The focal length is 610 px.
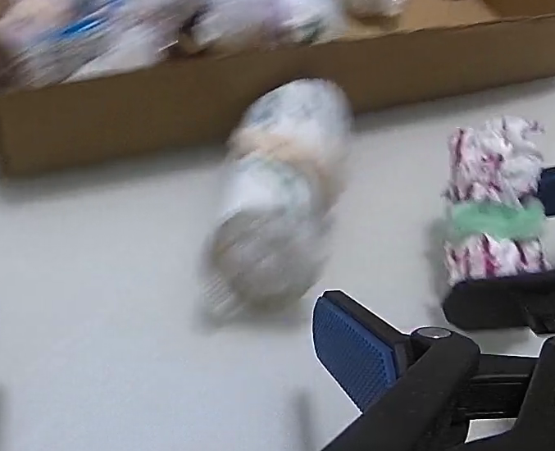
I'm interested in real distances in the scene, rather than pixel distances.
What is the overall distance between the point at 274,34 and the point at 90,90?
0.335 feet

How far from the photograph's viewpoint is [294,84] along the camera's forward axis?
0.777 ft

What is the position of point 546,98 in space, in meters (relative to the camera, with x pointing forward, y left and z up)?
(0.318, -0.154, 0.066)

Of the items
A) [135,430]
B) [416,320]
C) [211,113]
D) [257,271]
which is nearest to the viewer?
[135,430]

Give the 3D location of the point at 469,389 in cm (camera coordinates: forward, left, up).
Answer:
(9.8, -3.3, -2.8)

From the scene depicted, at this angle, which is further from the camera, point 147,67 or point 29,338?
point 147,67

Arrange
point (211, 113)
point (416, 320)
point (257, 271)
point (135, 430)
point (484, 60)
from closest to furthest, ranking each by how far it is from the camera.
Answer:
point (135, 430) < point (257, 271) < point (416, 320) < point (211, 113) < point (484, 60)

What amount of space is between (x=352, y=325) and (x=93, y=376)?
0.311ft

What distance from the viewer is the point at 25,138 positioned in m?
0.214

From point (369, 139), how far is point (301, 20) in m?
0.064

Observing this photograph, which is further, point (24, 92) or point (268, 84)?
point (268, 84)

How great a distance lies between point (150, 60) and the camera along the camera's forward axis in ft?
0.786

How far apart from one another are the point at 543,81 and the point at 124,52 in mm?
240

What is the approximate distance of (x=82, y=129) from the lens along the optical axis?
0.222m

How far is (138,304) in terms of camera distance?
20.2cm

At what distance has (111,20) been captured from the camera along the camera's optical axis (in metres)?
0.234

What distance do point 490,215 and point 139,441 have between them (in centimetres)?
13.2

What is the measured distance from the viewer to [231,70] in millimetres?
231

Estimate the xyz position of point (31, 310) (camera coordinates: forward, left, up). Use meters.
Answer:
(0.193, 0.081, -0.030)

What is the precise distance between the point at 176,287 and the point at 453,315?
0.093 m

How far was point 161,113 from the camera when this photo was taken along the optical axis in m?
0.233

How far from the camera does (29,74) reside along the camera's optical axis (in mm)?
223

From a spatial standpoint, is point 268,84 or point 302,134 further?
point 268,84
